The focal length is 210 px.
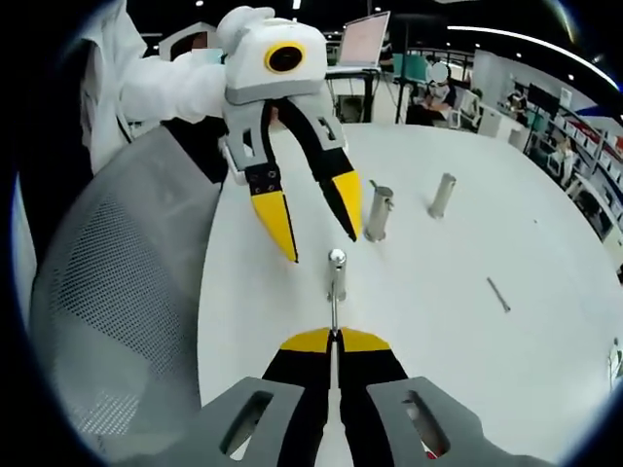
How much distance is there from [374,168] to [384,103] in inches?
76.51

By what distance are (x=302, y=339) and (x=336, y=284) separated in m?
0.075

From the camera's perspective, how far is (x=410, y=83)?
1.334 m

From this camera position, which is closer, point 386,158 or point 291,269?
point 291,269

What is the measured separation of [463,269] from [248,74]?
0.926ft

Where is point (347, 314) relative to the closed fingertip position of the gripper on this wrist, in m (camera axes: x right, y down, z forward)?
(0.018, 0.008, 0.053)

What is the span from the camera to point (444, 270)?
8.03 inches

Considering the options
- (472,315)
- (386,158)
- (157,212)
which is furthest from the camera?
(386,158)

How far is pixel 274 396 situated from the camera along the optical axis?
0.048m

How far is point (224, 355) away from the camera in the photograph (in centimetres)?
15.0

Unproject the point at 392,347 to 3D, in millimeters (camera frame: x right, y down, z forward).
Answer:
(60, 95, 155)

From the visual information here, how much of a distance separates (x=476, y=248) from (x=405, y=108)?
217.7cm

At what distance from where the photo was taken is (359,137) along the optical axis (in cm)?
45.9

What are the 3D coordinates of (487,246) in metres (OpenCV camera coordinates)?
(0.230, 0.011, 0.224)

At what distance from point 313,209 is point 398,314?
0.172 m

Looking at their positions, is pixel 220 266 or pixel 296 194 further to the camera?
pixel 296 194

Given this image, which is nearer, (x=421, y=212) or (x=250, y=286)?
(x=250, y=286)

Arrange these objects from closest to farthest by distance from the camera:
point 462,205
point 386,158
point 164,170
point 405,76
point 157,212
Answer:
point 157,212 < point 164,170 < point 462,205 < point 386,158 < point 405,76

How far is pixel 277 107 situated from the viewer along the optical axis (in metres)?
0.154

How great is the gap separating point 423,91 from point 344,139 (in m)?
2.432

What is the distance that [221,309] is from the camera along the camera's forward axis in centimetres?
18.2

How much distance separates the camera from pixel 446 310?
0.173 metres

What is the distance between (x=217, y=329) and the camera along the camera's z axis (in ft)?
0.550

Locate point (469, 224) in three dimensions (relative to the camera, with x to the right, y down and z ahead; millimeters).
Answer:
(218, -21, 253)

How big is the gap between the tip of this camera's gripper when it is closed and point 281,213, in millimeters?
83

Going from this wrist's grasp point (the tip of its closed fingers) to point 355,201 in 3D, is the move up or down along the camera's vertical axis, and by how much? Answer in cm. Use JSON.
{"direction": "up", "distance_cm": 8.8}

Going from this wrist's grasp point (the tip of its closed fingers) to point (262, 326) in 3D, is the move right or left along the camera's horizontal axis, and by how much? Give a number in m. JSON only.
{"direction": "left", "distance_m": 0.060}
